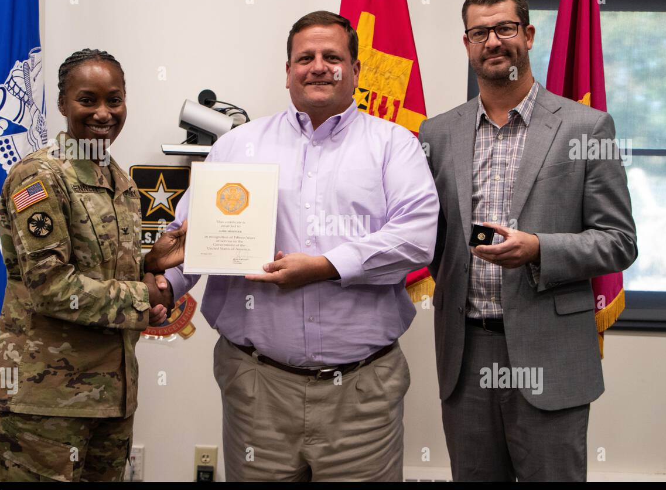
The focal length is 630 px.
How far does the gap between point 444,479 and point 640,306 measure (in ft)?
4.61

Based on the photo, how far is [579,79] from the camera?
2773 millimetres

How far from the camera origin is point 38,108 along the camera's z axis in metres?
2.91

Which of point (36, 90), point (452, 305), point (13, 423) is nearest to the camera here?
point (13, 423)

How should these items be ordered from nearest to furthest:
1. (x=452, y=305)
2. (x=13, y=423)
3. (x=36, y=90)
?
(x=13, y=423) < (x=452, y=305) < (x=36, y=90)

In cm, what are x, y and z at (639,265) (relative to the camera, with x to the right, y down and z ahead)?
(166, 11, 339)

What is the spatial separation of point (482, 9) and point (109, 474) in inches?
71.9

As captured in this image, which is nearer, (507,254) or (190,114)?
(507,254)

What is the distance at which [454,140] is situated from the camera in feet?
6.89

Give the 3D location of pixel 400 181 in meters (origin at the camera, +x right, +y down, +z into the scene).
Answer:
(0.20, -0.18, 1.85)

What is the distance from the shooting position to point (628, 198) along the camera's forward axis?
1.98 metres

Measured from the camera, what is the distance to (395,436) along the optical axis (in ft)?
6.20

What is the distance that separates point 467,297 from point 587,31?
1501mm

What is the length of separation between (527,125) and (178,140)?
1.86 m

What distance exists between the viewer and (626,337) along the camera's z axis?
3242mm

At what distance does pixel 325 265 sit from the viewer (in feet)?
5.69

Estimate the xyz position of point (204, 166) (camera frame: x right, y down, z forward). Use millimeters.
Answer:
(-376, -229, 1860)

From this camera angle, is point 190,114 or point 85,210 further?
point 190,114

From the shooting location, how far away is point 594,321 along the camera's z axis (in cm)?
201

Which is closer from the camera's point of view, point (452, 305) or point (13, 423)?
point (13, 423)

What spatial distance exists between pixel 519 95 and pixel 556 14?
5.51ft

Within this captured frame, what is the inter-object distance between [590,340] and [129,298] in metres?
1.41

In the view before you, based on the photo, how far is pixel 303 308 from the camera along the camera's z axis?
1.82 m
